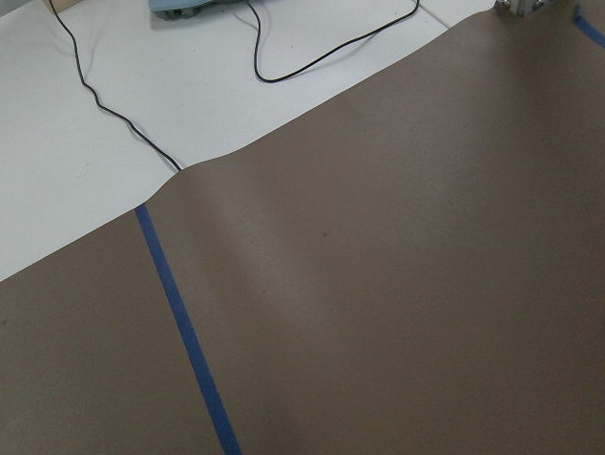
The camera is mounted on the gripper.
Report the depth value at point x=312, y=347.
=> Approx. 28.9 cm
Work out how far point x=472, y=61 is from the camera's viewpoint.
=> Approx. 38.0 cm
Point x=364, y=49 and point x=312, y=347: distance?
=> Approx. 42.5 cm
